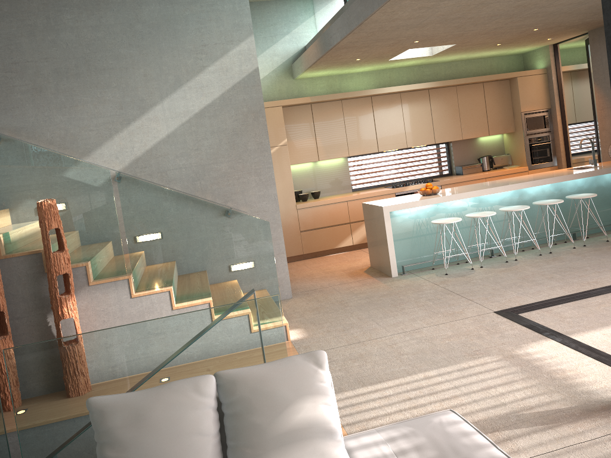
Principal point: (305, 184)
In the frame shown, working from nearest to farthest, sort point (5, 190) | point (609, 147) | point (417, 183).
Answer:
point (5, 190) < point (609, 147) < point (417, 183)

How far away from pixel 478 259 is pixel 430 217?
2.71 ft

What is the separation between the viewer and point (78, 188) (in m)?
4.52

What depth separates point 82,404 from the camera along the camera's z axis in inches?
101

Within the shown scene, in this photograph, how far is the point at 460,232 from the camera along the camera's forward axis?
22.8 feet

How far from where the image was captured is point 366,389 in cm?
368

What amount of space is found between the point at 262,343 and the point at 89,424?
92 cm

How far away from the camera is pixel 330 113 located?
28.5ft

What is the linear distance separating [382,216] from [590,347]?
122 inches

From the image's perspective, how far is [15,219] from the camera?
4418mm

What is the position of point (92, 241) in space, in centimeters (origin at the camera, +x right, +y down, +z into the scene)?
(-184, 49, 456)

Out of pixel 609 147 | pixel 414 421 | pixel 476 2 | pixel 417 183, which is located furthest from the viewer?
pixel 417 183

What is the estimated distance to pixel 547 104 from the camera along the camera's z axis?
9319 millimetres

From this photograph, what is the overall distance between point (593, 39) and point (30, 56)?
7.88m

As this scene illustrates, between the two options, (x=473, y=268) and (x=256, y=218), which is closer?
(x=256, y=218)

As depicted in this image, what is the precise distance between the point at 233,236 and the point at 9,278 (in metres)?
1.86

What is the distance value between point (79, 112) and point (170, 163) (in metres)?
1.11

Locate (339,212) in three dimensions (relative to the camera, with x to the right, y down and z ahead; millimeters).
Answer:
(546, 451, 8541)

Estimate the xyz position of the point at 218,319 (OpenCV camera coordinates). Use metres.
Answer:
(-0.44, 0.69, 2.70)

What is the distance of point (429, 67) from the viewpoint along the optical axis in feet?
31.1

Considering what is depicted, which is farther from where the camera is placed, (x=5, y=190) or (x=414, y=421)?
(x=5, y=190)

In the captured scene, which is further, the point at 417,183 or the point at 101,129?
the point at 417,183

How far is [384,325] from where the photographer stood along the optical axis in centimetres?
490
